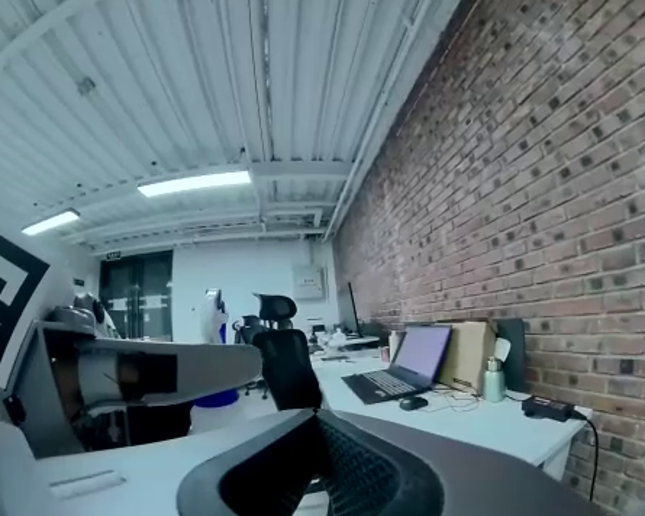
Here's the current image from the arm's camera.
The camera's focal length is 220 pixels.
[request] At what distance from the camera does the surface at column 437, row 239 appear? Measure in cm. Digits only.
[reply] 116.7
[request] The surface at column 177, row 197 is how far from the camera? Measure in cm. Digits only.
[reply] 260.6
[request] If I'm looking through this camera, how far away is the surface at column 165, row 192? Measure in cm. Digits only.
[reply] 194.5
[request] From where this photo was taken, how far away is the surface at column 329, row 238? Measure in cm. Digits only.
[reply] 384.7
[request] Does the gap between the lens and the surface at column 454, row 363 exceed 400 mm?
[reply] Yes
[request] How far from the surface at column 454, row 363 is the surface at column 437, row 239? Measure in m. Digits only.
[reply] 0.704
